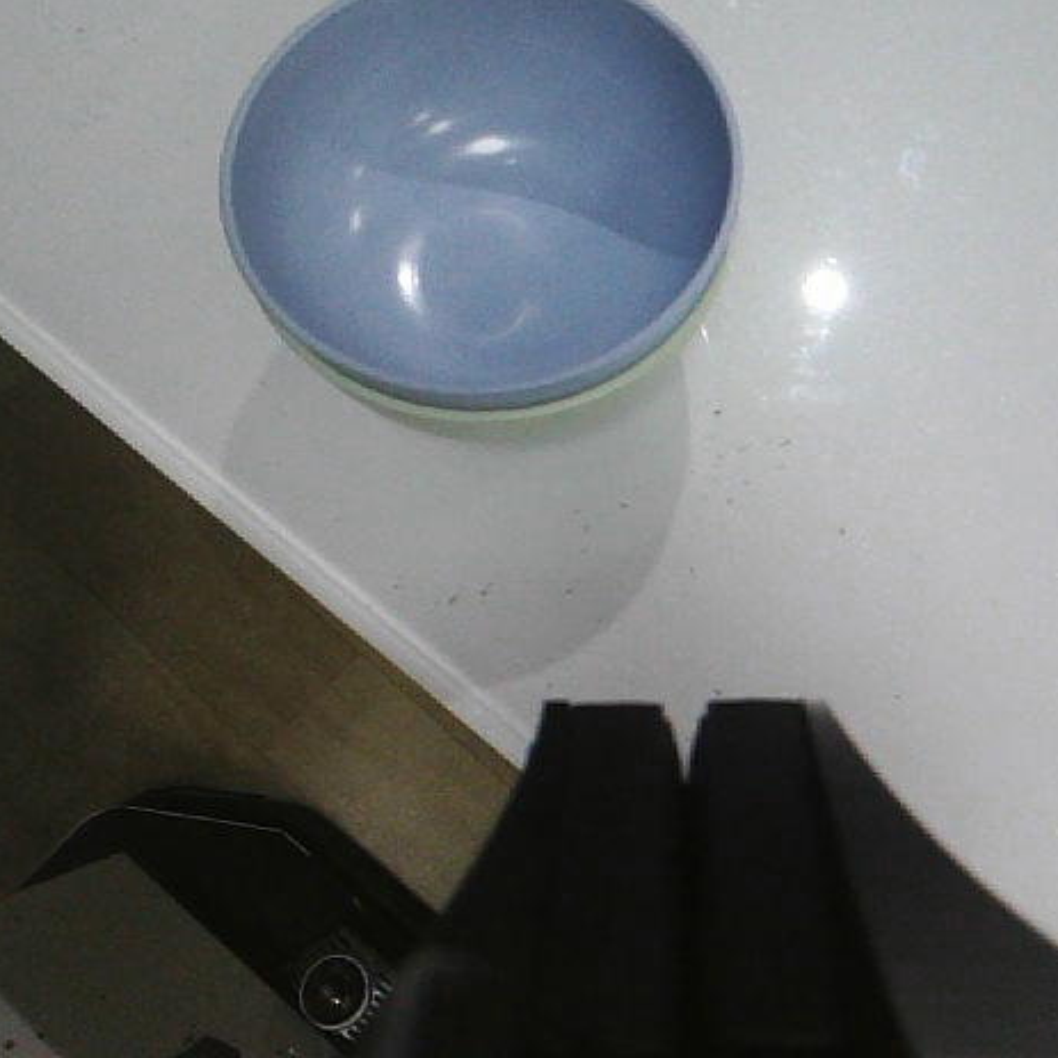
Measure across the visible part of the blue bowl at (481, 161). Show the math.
Physical size ≈ 13.2 cm
Opposite edges: (222, 187), (736, 187)
Size in pixels = 736 − 222 = 514 px
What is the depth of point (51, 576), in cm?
114.1
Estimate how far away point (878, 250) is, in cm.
37.2
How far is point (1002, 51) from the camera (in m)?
0.41
